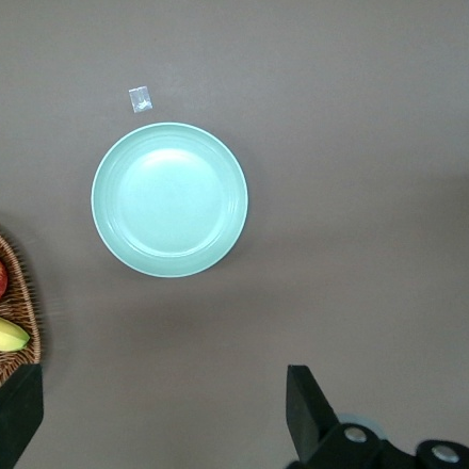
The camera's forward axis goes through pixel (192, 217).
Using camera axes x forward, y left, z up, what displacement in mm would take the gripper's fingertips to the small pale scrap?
(368, 56, 219)
